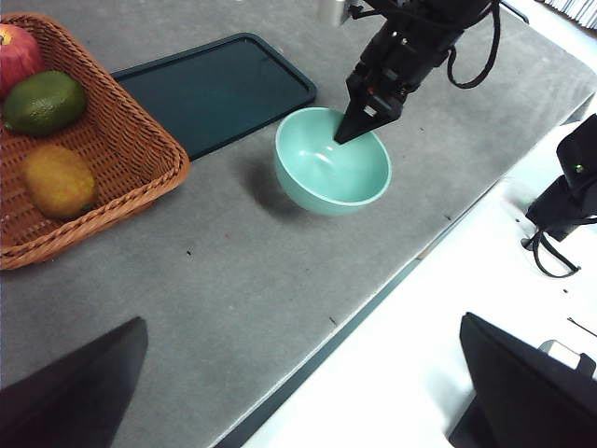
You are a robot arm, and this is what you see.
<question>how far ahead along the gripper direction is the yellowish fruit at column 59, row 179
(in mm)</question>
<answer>Around 256 mm.</answer>
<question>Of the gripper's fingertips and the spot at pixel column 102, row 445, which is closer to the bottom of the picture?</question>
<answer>The spot at pixel column 102, row 445.</answer>
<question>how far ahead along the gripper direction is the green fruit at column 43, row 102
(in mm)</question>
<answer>Around 324 mm.</answer>
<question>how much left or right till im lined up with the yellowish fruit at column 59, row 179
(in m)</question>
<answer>Left 0.216 m.</answer>
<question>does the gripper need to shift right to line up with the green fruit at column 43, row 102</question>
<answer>No.</answer>
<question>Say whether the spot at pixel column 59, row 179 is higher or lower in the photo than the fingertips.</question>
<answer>Higher.</answer>
